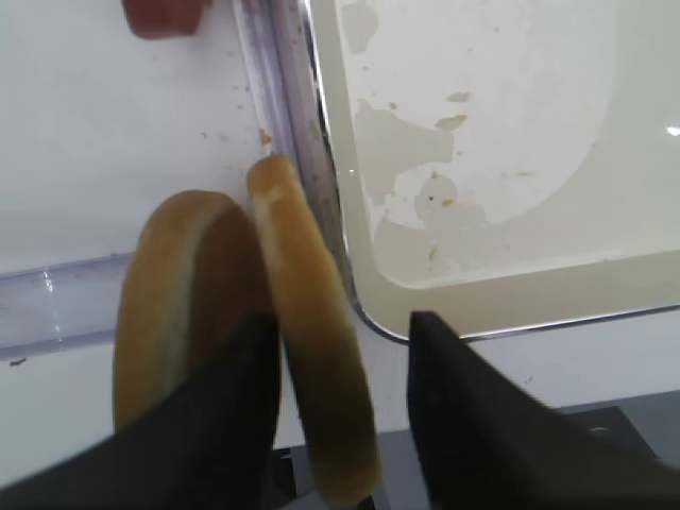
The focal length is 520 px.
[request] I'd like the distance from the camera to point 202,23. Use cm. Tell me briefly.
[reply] Point 202,23 appears at a camera distance of 17.0 cm.
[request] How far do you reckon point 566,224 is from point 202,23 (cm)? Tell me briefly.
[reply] The actual distance between point 566,224 and point 202,23 is close to 14.9 cm.
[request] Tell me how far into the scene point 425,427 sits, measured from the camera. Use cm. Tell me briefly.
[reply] The distance from the camera to point 425,427 is 10.3 cm.
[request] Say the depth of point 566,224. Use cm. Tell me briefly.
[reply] From where the picture was taken, point 566,224 is about 20.0 cm away.
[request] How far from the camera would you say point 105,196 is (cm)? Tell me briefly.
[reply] Seen from the camera, point 105,196 lies at a depth of 18.9 cm.
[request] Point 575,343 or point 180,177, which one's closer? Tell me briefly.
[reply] Of point 180,177 and point 575,343, the camera is closer to point 180,177.
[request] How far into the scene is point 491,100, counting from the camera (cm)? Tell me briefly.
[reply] In this image, the depth of point 491,100 is roughly 18.2 cm.
